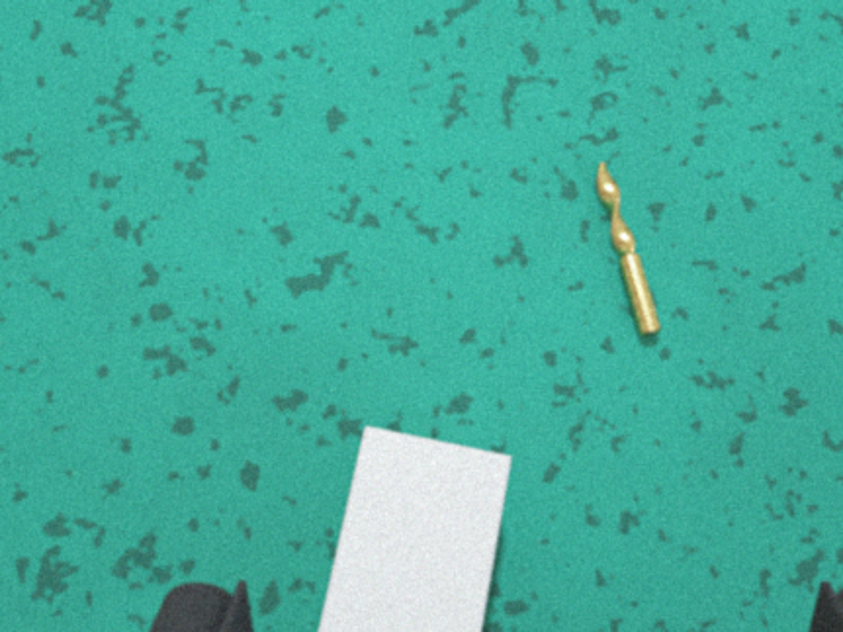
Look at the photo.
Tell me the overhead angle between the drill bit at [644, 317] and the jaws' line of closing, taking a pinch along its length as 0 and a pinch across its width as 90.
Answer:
Approx. 77 deg
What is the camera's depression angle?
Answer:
Approx. 72 deg
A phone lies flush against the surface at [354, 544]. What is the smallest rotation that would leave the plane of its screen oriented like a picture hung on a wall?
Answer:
Approx. 90 deg
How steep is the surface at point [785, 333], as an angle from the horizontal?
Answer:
Approx. 0 deg
